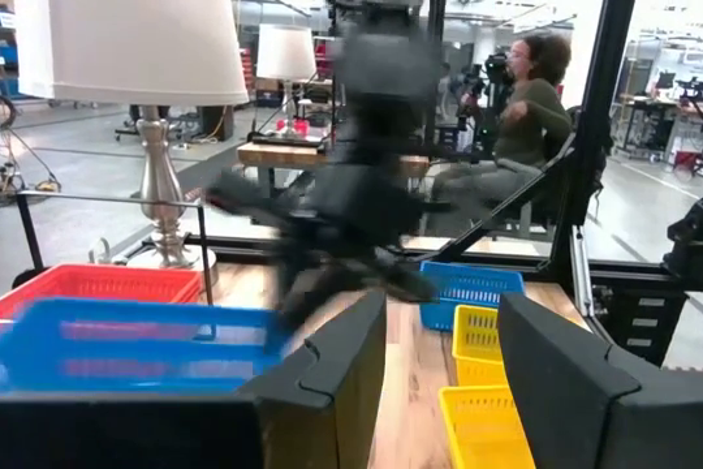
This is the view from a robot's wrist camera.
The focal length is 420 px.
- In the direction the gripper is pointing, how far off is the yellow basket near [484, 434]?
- 23.2 centimetres more.
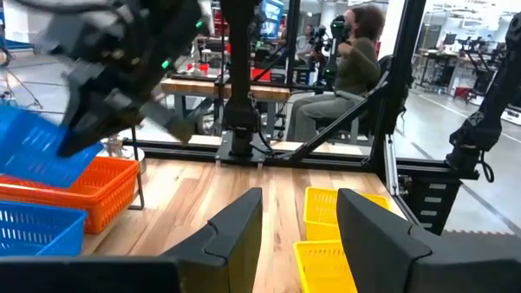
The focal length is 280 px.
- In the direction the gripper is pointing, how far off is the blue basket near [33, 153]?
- 14.1 centimetres more.
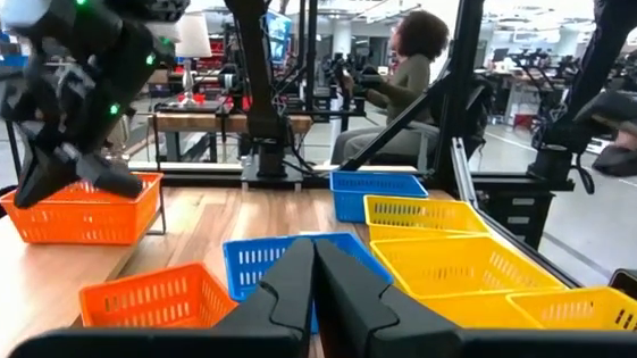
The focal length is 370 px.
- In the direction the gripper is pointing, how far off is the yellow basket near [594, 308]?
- 19.5 centimetres more.
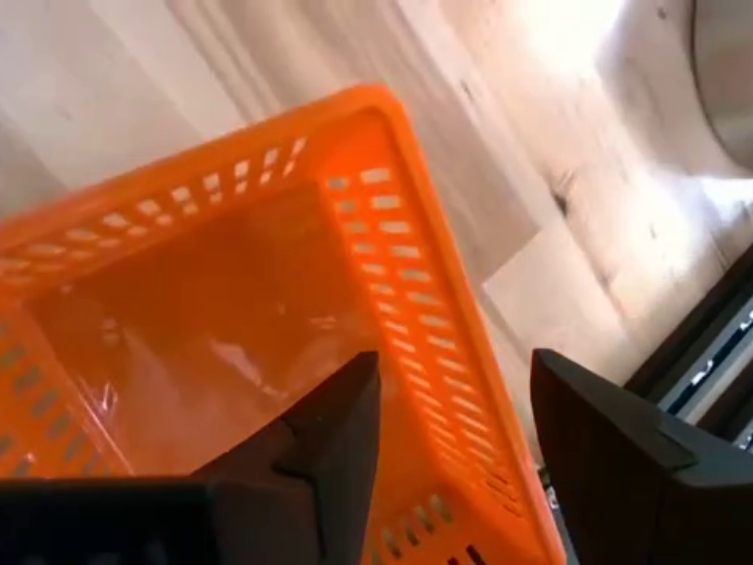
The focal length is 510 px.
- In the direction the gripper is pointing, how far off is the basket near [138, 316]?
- 3.0 centimetres more.
